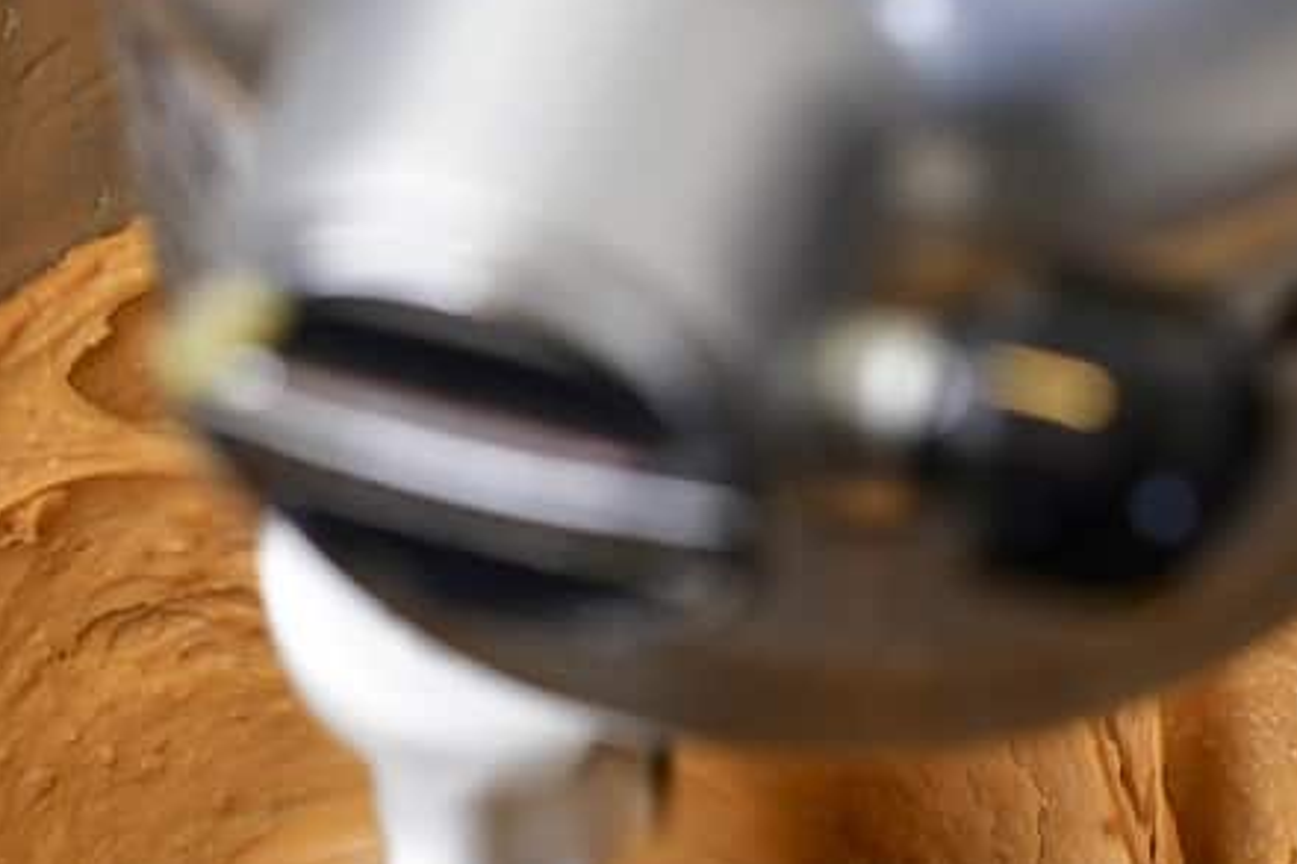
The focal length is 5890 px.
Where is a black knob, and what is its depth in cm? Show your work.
Location: (1098, 432)
Edges: (947, 488), (1257, 370)
Size in the image = √((1257 − 947)² + (488 − 370)²) = 332 px
True size ≈ 2.0 cm
Depth = focal length × true size ÷ size in the image = 5890 × 2.0 ÷ 332 = 35.5 cm
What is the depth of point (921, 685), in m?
0.39
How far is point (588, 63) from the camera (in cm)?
35.5
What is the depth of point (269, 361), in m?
0.36
